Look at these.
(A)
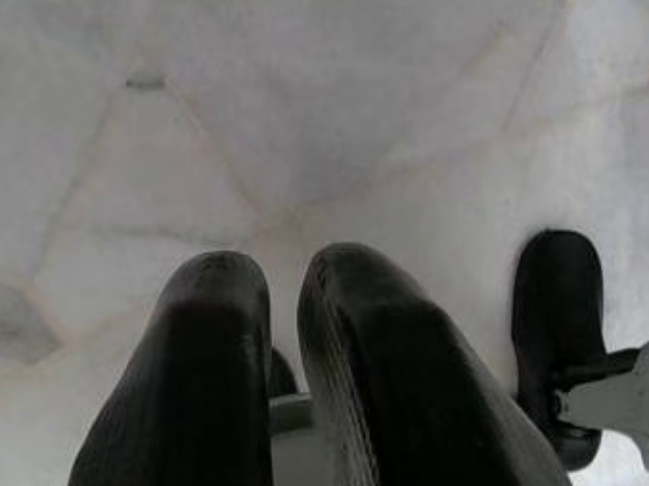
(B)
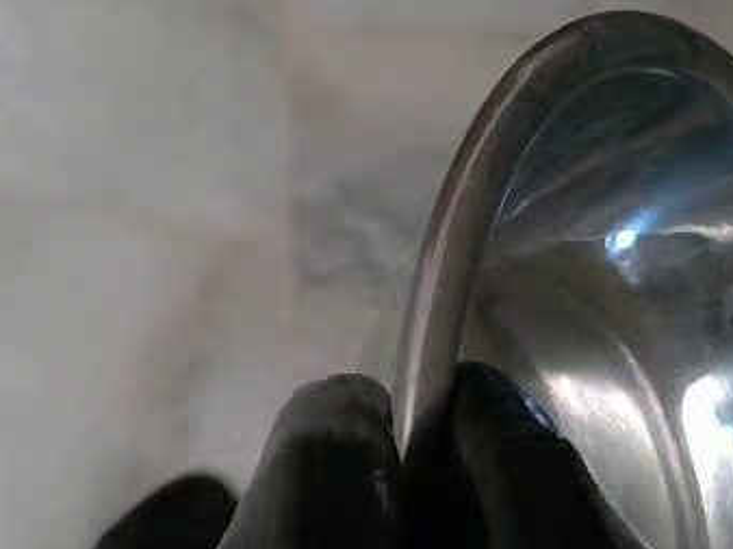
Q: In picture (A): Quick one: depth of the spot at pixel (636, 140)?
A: 0.697m from the camera.
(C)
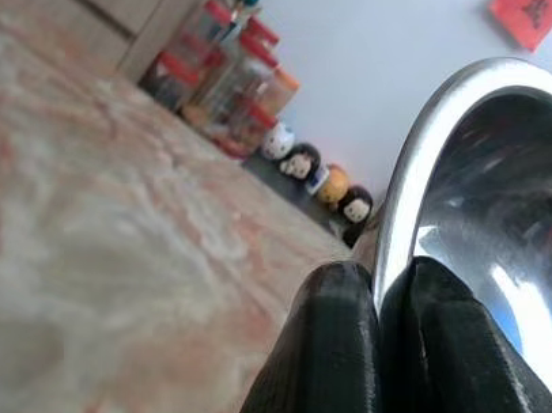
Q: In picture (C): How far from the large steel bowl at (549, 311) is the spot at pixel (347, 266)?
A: Around 0.124m, point to point.
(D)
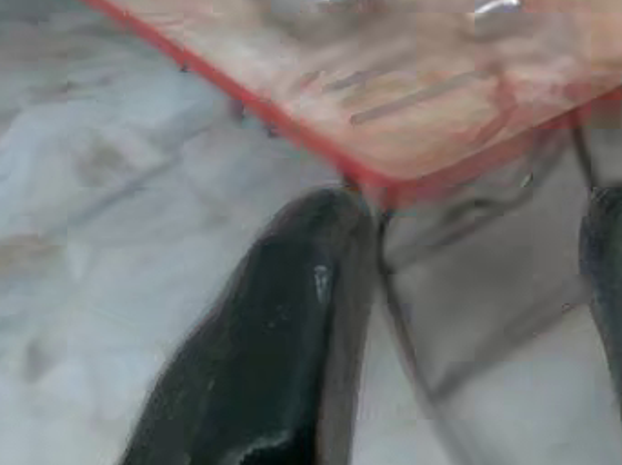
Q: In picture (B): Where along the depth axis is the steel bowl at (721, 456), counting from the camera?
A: About 0.191m.
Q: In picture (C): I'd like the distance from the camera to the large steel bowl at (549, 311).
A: Somewhere near 0.176m.
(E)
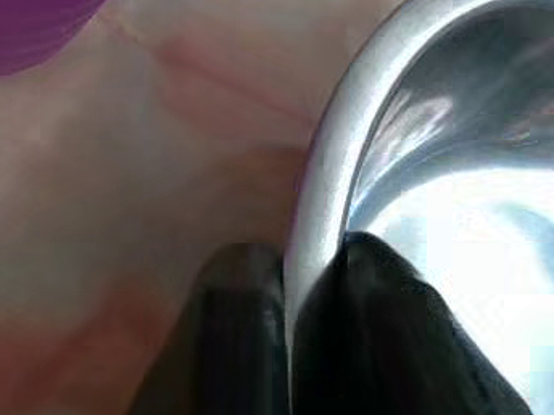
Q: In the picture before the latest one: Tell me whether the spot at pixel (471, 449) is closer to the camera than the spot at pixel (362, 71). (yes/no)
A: No
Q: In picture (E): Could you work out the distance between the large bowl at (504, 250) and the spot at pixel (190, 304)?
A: I get 0.114m.
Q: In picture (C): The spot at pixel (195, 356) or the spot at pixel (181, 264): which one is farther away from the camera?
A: My answer is the spot at pixel (181, 264).
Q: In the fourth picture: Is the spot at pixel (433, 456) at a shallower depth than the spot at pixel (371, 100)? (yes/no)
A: No
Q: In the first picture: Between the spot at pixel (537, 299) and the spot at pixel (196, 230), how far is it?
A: 0.286m
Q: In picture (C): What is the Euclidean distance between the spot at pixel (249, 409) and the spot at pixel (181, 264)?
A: 0.445m
